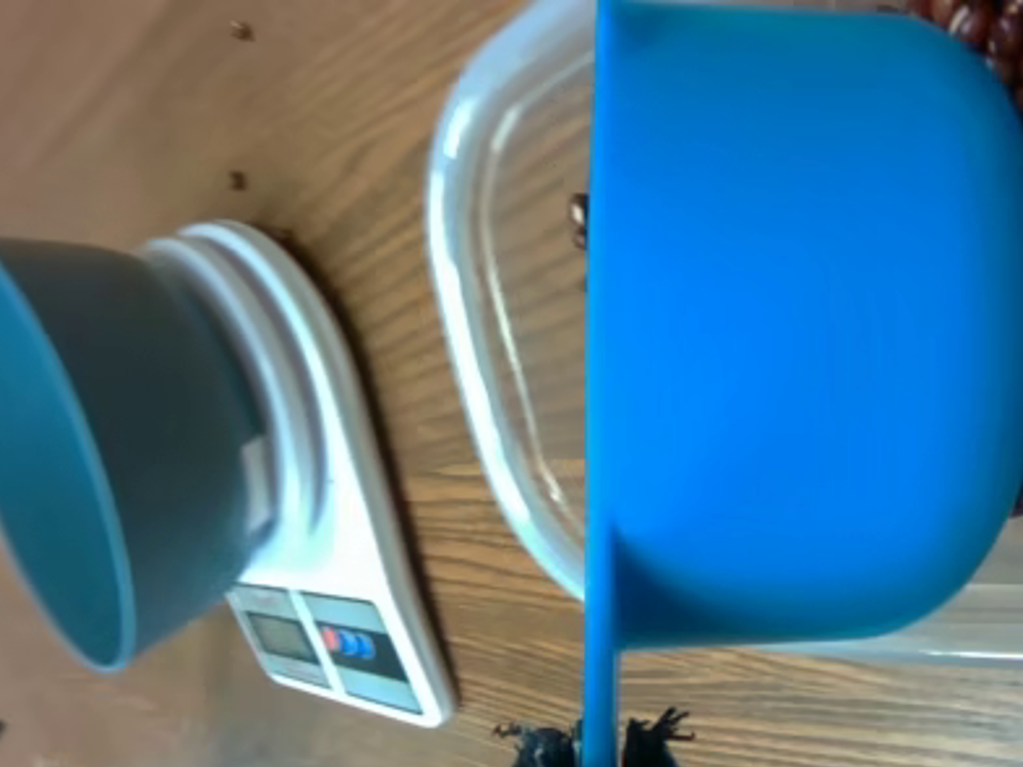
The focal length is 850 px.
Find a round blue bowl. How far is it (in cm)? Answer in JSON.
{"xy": [95, 390], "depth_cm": 25.6}
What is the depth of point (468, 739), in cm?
36.2
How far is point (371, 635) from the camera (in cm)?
35.0
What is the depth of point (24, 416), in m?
0.371
